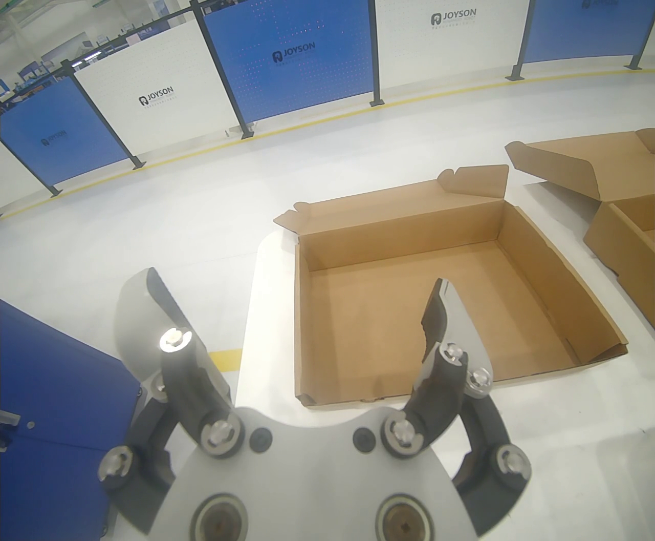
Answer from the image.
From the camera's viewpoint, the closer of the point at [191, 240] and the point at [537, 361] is the point at [537, 361].
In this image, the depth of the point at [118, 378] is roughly 102.6 cm.
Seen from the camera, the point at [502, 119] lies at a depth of 200.7 cm.
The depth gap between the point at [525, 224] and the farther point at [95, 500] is 49.6 cm.
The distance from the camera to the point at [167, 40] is 221.5 cm.
